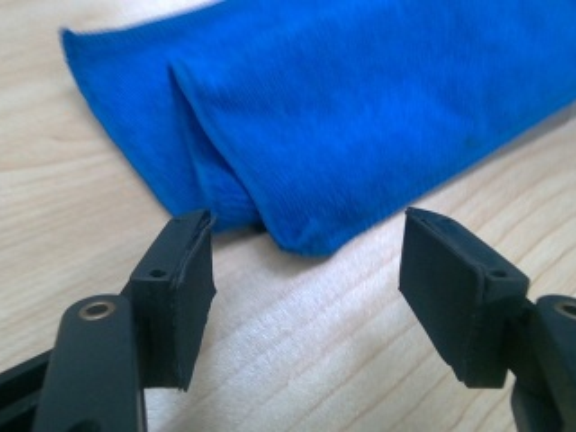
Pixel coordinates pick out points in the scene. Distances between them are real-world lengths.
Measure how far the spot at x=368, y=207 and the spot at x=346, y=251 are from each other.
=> 1.7 centimeters
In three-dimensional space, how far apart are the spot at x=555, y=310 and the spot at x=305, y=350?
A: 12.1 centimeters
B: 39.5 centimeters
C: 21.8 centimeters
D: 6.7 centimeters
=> D
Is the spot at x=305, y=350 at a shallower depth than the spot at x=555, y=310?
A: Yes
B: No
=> B
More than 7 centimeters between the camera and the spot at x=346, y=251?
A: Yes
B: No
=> A
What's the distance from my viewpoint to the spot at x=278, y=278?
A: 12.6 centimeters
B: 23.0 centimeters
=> A
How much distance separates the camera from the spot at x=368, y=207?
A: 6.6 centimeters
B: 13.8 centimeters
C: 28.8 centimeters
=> B
